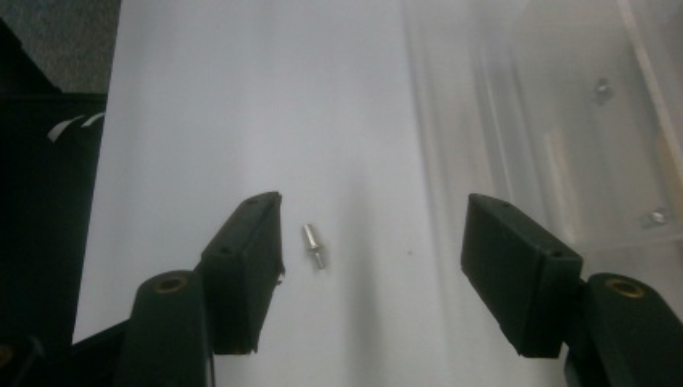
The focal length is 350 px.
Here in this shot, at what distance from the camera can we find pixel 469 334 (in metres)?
0.156

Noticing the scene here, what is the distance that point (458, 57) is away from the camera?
7.70 inches

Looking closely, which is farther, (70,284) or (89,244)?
(70,284)

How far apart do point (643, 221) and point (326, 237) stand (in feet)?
0.532

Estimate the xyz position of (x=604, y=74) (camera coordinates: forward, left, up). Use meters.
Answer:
(0.199, -0.151, 0.068)

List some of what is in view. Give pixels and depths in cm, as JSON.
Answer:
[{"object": "small silver screw", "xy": [313, 245], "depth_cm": 16.0}]

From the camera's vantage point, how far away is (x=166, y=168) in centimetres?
16.7

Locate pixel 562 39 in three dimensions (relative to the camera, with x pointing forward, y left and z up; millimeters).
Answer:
(203, -130, 90)

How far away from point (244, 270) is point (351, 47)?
159 mm

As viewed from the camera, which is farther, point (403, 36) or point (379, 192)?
point (403, 36)

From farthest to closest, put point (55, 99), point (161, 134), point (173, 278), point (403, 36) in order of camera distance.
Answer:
point (55, 99) → point (403, 36) → point (161, 134) → point (173, 278)

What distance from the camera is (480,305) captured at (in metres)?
0.160

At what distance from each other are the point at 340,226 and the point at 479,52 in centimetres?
12.8

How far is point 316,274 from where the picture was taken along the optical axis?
15.8cm

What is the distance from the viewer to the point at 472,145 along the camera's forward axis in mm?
181

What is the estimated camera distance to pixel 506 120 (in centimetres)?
18.6

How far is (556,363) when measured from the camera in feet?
0.507

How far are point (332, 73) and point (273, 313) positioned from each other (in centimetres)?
12.4
